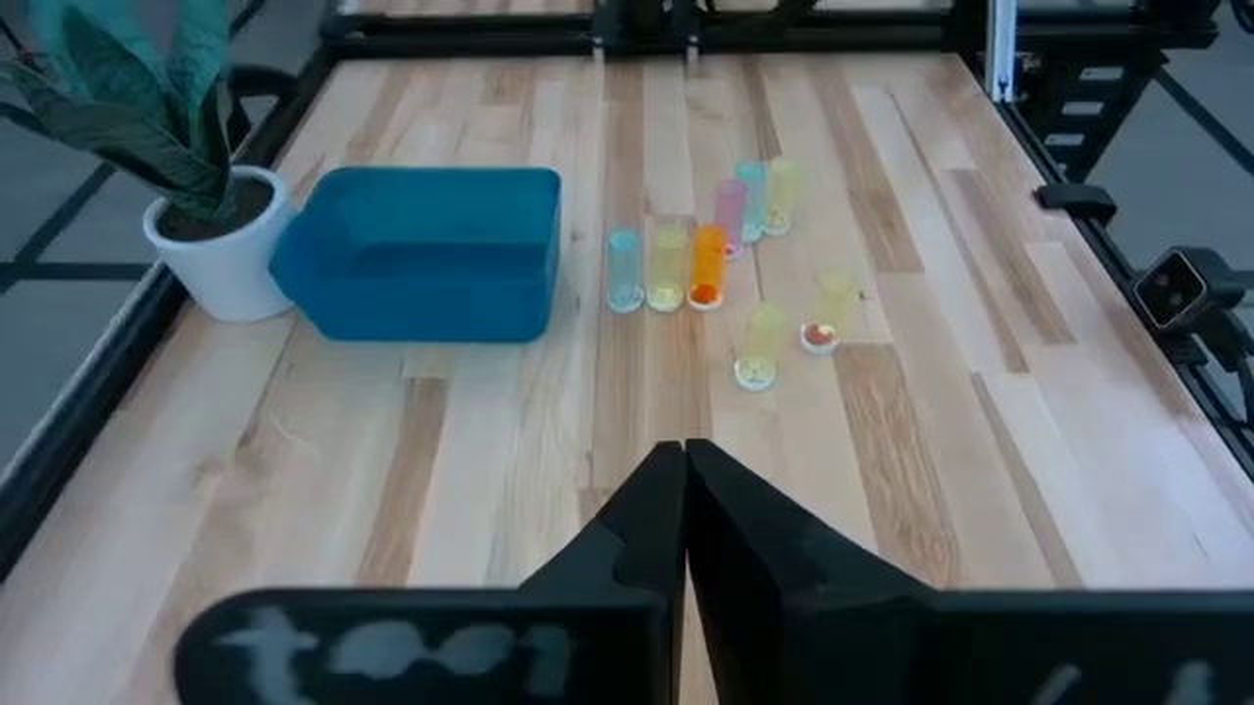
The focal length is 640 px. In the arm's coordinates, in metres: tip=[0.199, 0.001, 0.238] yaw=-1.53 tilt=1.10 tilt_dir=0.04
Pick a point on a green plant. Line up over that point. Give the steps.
Green plant: at (98, 87)
Where the gripper would land: below the picture
Error right in the picture ≈ -0.307 m
Error up in the picture ≈ 0.290 m
Picture right, in the arm's axes = (cos(yaw), sin(yaw)) = (cos(-1.53), sin(-1.53)) = (0.041, -0.999)
Picture up, in the arm's axes = (-sin(yaw), cos(yaw)) = (0.999, 0.041)
Move = error right * picture right + error up * picture up = -0.307 * (0.041, -0.999) + 0.290 * (0.999, 0.041) = (0.277, 0.319) m
Target = tip + move = (0.199, 0.001) + (0.277, 0.319) = (0.476, 0.320) m
Distance to move = sqrt(0.277^2 + 0.319^2) = 0.422 m
Lined up to begin with (within 0.02 m)? 0.422 >= 0.02, so no
